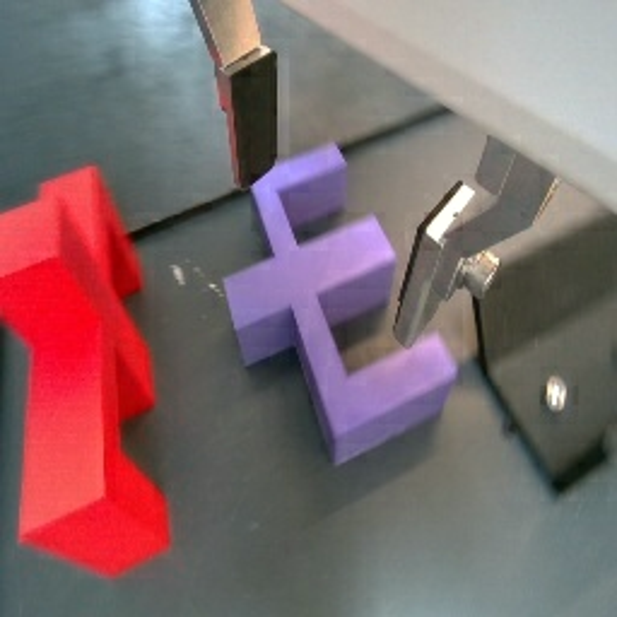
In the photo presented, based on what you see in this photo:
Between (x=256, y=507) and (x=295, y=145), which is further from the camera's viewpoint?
(x=295, y=145)

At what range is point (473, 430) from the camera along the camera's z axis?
205mm

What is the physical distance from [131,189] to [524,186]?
0.262 m

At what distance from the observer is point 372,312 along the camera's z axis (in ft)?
0.802

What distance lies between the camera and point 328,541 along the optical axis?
0.607 feet

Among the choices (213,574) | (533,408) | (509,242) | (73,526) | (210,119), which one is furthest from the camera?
(210,119)

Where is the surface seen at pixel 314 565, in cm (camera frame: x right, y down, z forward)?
(0.6, 9.2, 18.1)

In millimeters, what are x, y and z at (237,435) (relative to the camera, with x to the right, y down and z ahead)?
(-36, 52, 213)

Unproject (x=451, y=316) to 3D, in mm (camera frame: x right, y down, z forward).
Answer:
(96, 3, 239)

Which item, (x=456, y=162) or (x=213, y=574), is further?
(x=456, y=162)

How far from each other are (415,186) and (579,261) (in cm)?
11.7

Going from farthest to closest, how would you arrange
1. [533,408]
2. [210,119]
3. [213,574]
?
[210,119], [533,408], [213,574]

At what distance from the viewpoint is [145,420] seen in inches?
8.65

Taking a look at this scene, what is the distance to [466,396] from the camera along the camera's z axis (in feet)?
0.704

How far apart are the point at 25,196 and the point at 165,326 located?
126 mm

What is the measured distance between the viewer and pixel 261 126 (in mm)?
163

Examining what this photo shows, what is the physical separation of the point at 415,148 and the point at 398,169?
27 millimetres

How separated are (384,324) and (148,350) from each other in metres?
0.151

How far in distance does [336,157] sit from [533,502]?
0.644 ft

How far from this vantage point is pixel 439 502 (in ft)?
0.623

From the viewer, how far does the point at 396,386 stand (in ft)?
0.614

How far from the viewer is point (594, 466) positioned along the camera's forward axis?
0.186 meters

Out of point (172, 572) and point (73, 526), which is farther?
point (172, 572)
